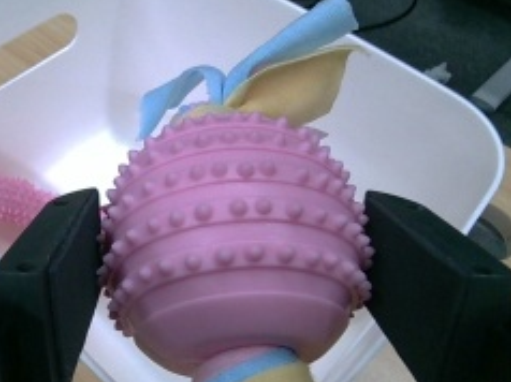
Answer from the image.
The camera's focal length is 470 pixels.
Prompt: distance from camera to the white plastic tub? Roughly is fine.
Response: 306 millimetres

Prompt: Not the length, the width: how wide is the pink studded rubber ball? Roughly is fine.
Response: 48 millimetres

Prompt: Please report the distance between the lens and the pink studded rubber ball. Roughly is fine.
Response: 76 millimetres

